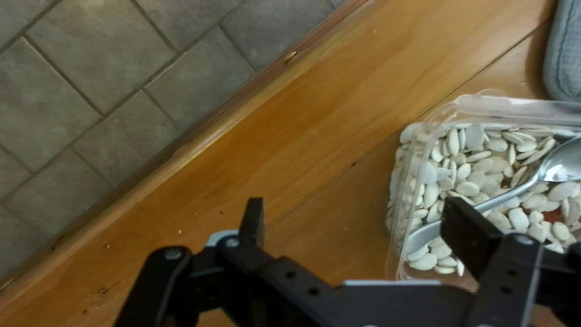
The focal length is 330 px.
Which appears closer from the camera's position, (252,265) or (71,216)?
(252,265)

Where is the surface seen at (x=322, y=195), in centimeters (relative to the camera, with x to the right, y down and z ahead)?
(2.5, 2.4, 27.3)

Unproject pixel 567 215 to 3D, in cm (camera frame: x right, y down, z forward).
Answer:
(20.7, 3.8, 25.2)

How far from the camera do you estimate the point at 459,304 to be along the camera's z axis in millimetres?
87

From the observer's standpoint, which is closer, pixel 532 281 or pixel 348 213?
pixel 532 281

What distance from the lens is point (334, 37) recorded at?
232mm

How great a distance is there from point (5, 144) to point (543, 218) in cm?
135.0

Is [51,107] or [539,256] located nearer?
[539,256]

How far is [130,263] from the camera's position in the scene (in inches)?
10.68

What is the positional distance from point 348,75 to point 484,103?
11.1 cm

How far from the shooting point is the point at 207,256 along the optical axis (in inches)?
4.53

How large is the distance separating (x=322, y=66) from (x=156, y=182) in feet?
0.494

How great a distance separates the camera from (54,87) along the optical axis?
1.012 metres

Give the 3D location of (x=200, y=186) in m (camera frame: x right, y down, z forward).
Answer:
(-0.071, 0.016, 0.257)

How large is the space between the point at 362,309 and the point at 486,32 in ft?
0.793

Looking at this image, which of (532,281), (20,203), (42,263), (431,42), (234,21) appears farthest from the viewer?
(20,203)

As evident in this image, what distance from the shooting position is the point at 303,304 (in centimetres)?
8.0

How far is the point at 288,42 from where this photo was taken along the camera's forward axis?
103.9 cm

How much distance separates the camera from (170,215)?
26.2 cm

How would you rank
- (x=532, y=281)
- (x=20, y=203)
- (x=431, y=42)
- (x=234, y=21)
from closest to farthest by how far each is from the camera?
(x=532, y=281)
(x=431, y=42)
(x=234, y=21)
(x=20, y=203)

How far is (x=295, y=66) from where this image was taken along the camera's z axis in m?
0.237

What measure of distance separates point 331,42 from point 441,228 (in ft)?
0.470

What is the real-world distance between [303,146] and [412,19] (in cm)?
11.6
